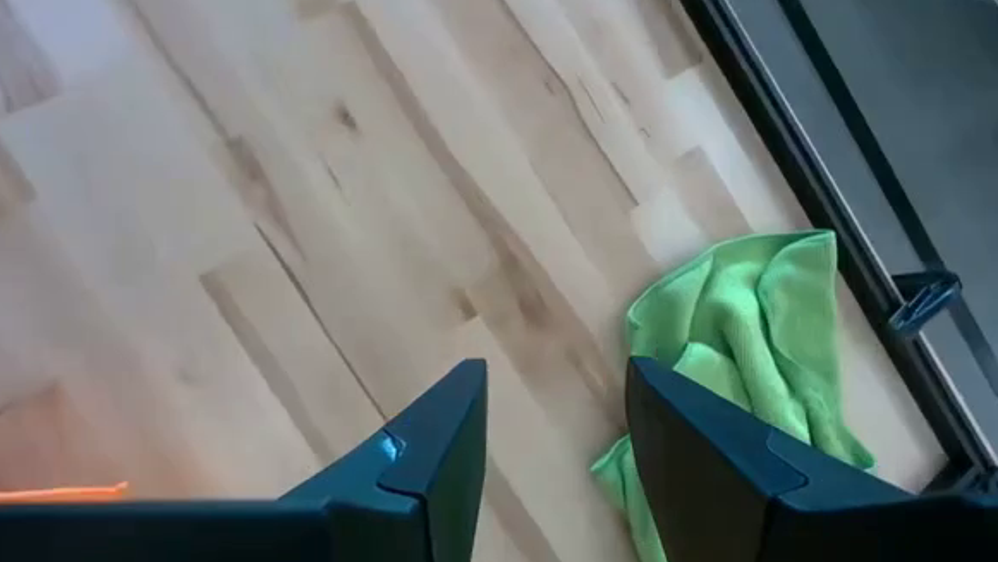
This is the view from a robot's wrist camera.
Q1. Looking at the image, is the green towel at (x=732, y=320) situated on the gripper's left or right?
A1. right

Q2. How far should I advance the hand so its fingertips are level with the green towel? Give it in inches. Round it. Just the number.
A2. 11

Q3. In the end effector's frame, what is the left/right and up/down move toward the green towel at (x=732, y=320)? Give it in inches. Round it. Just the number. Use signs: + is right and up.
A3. [6, -4]

